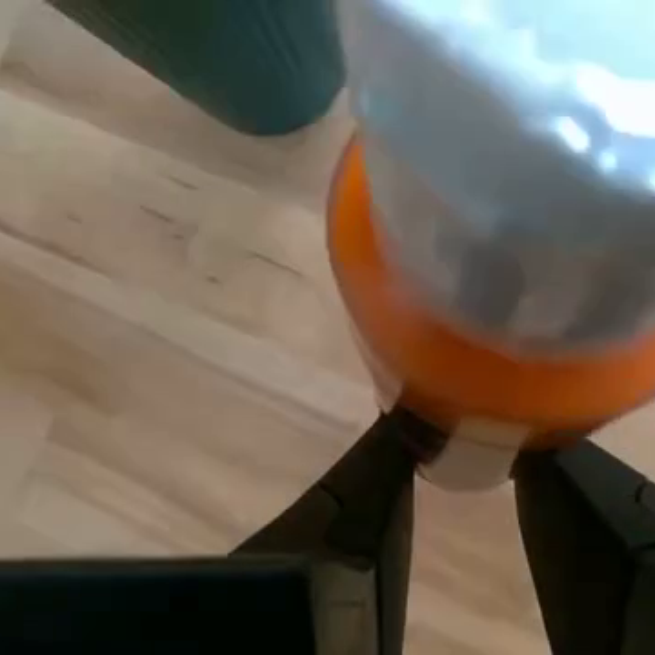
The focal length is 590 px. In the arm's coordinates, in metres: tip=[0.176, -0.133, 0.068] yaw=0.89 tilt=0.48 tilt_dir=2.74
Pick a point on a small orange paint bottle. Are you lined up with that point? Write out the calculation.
Small orange paint bottle: pixel (530, 344)
Going straight down, the gripper lands at: (471, 427)
Offset right in the image ≈ 0.009 m
Offset up in the image ≈ 0.011 m
Image right, in the arm's axes = (cos(yaw), sin(yaw)) = (cos(0.89), sin(0.89)) = (0.629, 0.777)
Image up, in the arm's axes = (-sin(yaw), cos(yaw)) = (-0.777, 0.629)
Move = offset right × image right + offset up × image up = 0.009 × (0.629, 0.777) + 0.011 × (-0.777, 0.629) = (-0.003, 0.014) m
Target = tip + move = (0.176, -0.133) + (-0.003, 0.014) = (0.173, -0.119) m
Length of the move = √((-0.003)² + 0.014²) = 0.014 m
Lined up (within 0.02 m)? 0.014 < 0.02, so yes
